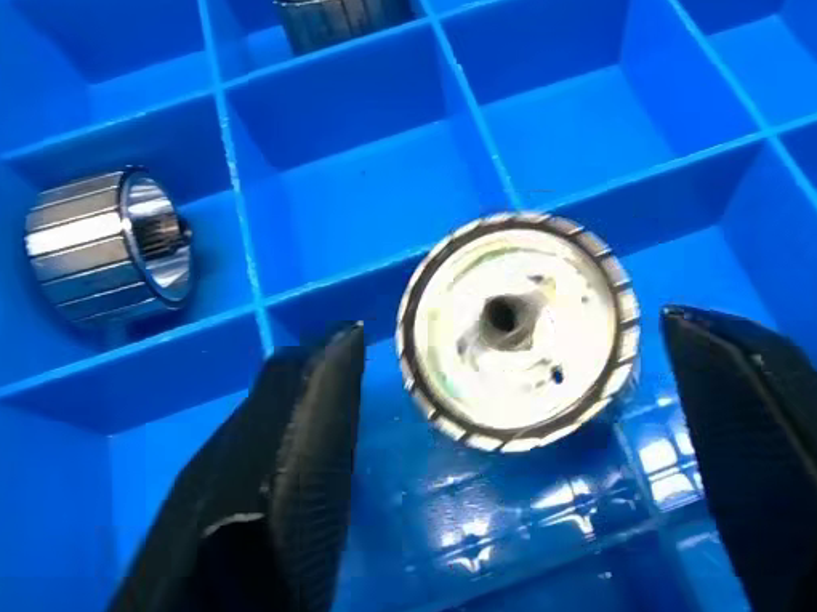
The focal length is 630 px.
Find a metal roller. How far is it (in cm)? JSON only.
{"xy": [519, 311], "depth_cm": 10.6}
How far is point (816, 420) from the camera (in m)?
0.07
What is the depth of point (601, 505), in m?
0.12
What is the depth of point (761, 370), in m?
0.08
